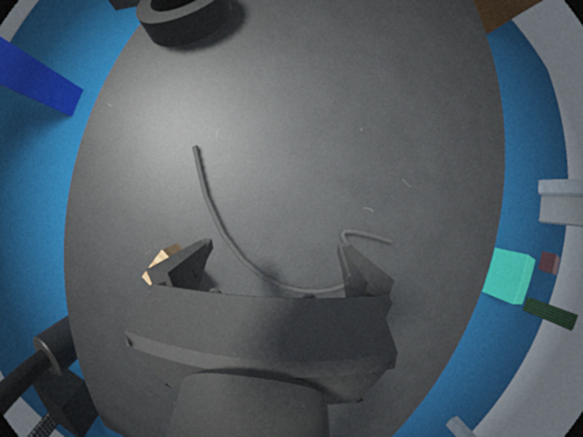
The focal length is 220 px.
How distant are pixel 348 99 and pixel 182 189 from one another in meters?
0.197

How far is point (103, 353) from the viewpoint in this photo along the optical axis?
187 millimetres

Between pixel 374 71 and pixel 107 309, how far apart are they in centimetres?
44.5

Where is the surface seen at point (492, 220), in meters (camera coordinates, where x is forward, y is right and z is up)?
(0.249, 0.331, -0.004)

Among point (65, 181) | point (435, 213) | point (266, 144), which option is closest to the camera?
point (266, 144)

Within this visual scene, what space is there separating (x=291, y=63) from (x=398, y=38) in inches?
7.02

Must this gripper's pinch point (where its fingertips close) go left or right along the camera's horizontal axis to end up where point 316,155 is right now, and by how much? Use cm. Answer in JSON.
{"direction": "right", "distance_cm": 3.5}

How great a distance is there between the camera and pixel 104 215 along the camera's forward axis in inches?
7.16

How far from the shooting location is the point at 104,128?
17.4 cm

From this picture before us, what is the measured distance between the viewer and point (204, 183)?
0.190 m

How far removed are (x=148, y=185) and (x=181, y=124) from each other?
0.071 m

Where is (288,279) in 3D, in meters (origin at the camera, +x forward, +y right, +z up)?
(0.212, -0.003, -0.061)

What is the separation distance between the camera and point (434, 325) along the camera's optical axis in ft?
0.804

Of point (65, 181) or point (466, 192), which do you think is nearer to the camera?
point (466, 192)

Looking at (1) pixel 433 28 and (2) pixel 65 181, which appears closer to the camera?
(1) pixel 433 28

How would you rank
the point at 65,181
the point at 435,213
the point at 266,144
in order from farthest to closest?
the point at 65,181 → the point at 435,213 → the point at 266,144

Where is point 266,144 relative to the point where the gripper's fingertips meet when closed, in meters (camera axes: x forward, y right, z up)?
(0.072, -0.014, 0.088)

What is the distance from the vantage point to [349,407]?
0.239 metres

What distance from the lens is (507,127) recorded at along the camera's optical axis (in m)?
1.024

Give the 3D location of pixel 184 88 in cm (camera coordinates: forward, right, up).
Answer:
(18.5, -11.5, 13.9)

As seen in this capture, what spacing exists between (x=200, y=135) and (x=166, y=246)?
0.384 ft

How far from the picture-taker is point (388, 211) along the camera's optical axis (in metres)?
0.221

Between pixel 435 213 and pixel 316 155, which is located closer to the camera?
pixel 316 155

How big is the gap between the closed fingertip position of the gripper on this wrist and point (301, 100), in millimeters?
157

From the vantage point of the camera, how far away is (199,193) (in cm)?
19.6

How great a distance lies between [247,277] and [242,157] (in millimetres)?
117
